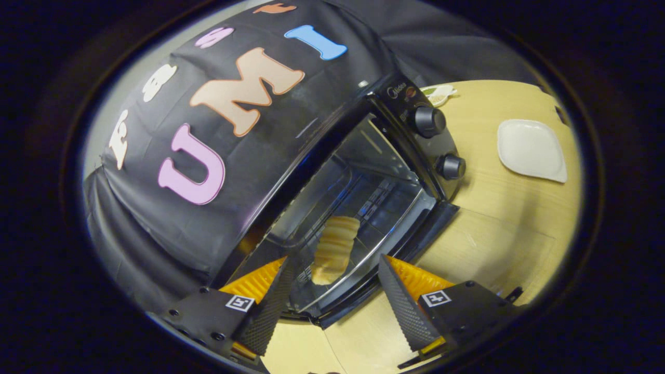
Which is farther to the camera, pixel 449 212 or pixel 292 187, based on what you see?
pixel 449 212

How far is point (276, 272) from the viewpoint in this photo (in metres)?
0.110

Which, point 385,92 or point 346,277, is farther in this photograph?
point 346,277

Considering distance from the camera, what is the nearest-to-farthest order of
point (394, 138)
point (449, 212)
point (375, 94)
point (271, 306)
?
point (271, 306) < point (375, 94) < point (394, 138) < point (449, 212)

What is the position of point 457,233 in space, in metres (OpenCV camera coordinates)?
(0.153, 0.057, 0.169)

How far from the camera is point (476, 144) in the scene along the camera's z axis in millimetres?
215

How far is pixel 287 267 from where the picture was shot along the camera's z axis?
4.89 inches

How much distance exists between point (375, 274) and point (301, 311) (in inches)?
4.66

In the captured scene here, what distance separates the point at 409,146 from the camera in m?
0.154

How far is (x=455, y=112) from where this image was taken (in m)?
0.294

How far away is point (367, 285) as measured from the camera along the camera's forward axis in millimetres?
181

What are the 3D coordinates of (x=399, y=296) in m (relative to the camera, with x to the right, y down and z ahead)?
(0.040, 0.073, 0.081)

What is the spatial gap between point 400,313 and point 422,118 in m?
0.182

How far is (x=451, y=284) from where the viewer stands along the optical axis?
7.7 cm

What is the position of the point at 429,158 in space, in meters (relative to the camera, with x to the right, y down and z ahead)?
(0.102, -0.044, 0.161)

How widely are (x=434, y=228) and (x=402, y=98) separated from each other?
174mm

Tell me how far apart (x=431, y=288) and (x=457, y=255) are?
0.113m

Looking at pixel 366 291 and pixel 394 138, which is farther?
pixel 366 291

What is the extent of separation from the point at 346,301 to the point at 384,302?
5.0cm

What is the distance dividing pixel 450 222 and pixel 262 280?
0.223 m

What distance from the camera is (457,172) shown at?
0.157 metres

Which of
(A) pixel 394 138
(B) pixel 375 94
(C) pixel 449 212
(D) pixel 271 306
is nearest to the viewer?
(D) pixel 271 306

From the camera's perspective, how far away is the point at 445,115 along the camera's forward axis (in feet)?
1.045
